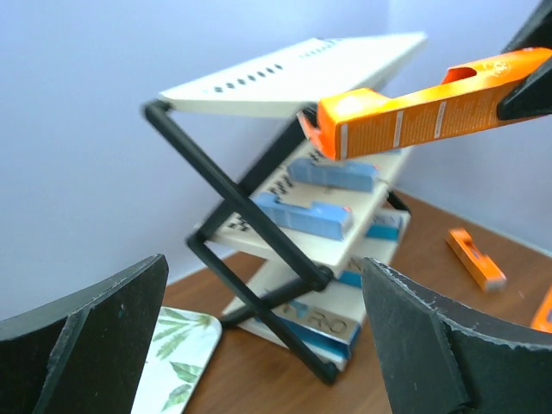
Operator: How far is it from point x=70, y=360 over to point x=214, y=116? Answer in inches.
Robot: That's roughly 27 inches.
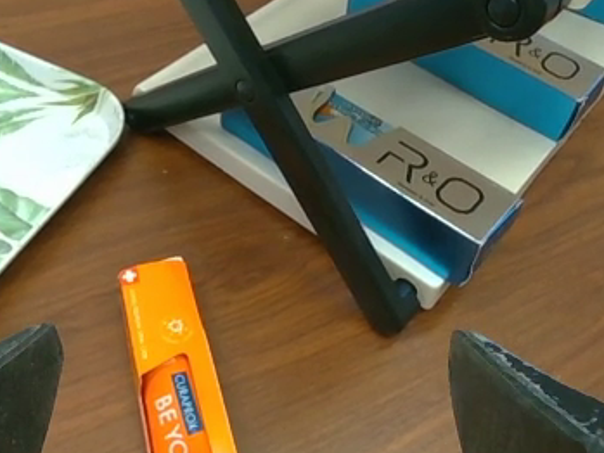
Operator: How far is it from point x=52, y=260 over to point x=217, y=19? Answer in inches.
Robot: That's roughly 7 inches.
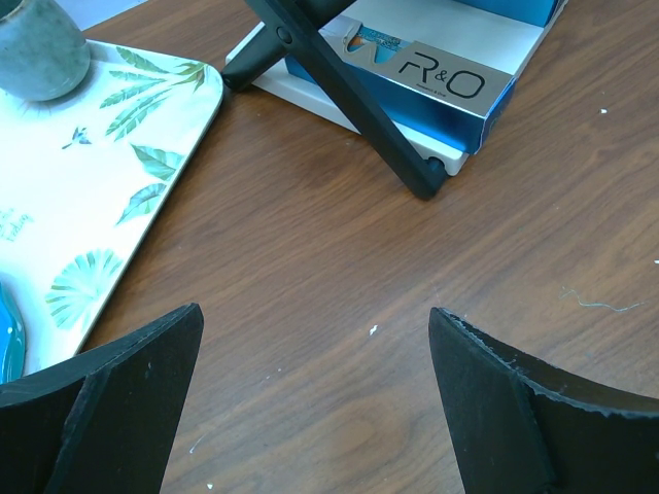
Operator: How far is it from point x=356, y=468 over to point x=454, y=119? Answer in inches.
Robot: That's roughly 10 inches.
